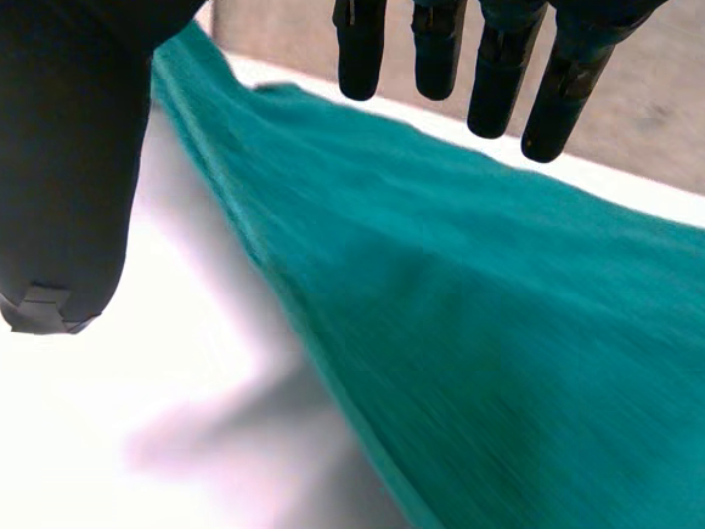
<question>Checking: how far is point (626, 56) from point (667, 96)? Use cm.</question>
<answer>6.9 cm or so.</answer>
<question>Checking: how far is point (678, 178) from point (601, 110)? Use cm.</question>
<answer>12.6 cm or so.</answer>
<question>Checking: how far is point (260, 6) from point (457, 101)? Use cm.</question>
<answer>41.7 cm or so.</answer>
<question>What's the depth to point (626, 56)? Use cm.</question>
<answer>58.6 cm.</answer>
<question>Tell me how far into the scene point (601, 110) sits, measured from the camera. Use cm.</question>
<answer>The depth is 61.7 cm.</answer>
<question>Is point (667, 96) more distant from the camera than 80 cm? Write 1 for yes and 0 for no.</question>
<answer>0</answer>
